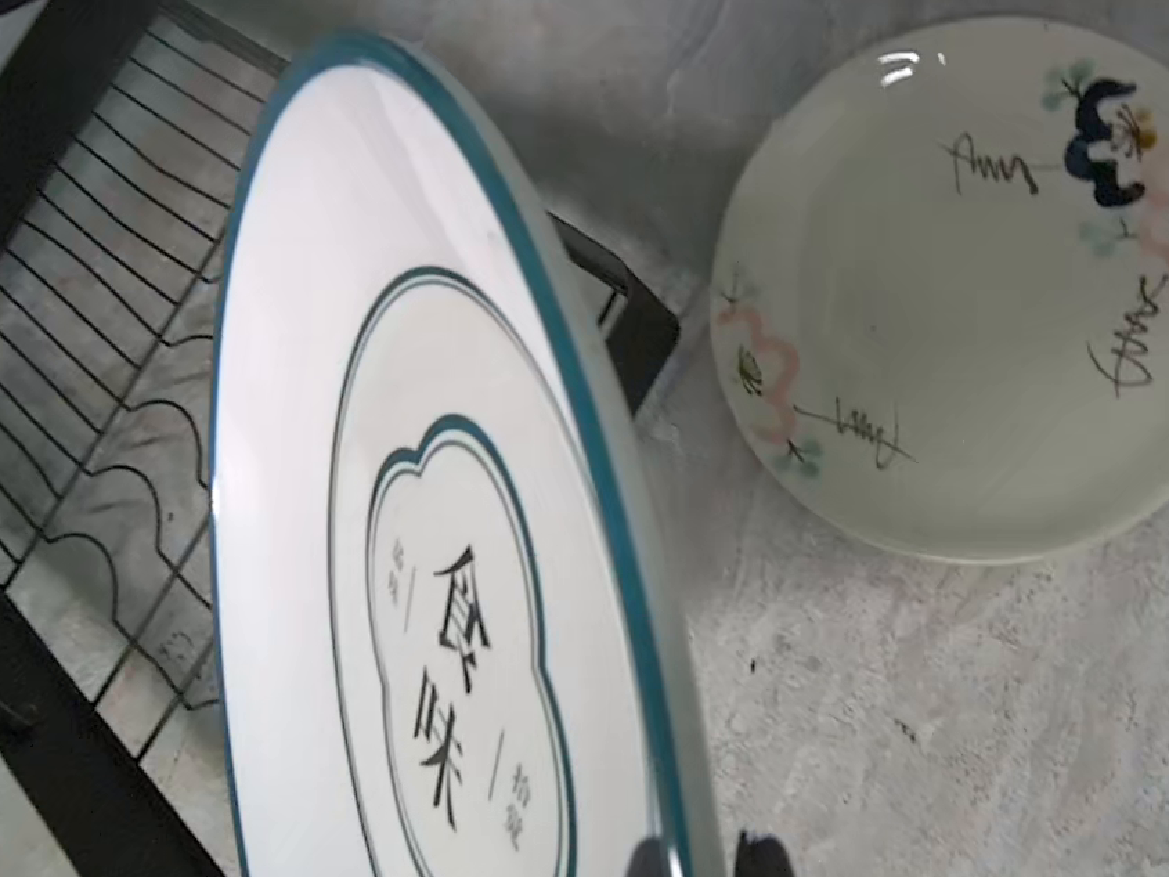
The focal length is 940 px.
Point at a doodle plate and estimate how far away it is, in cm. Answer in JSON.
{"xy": [450, 653], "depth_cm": 15.5}
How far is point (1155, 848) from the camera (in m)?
0.295
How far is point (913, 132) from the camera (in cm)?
38.1
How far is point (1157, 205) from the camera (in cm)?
33.9
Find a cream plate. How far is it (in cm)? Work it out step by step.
Location: (993, 260)
Edge pixels: (991, 18), (991, 560)
Apparent size = 560 - 18 = 542 px
True size ≈ 19.9 cm
Distance from the camera = focal length · true size / apparent size = 940 · 19.9 / 542 = 34.5 cm
